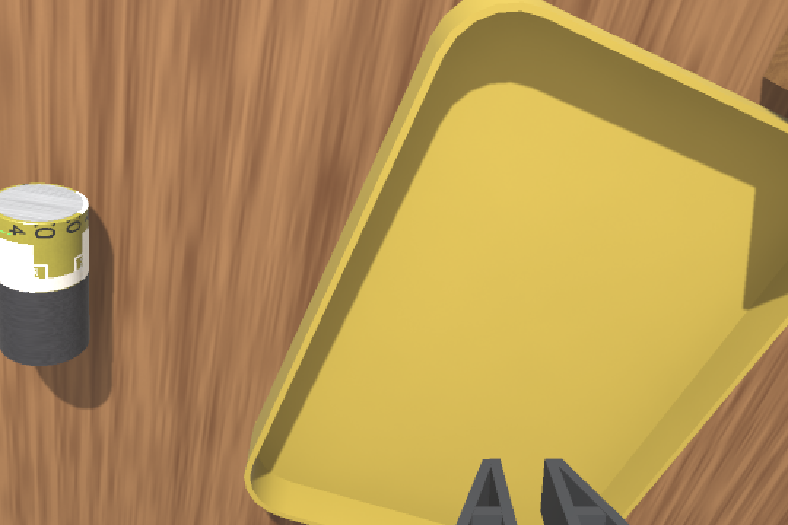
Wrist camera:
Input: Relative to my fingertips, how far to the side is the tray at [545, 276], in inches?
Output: Looks like 1.0 inches right.
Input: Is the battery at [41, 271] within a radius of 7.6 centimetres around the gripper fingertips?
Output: no
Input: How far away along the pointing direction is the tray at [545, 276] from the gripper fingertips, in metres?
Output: About 0.106 metres, forward only.
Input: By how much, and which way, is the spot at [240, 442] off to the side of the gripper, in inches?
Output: It comes to 3.2 inches left.
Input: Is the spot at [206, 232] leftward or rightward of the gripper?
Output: Pretty sure it's left.
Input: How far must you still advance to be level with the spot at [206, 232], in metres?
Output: Estimated 0.103 metres.
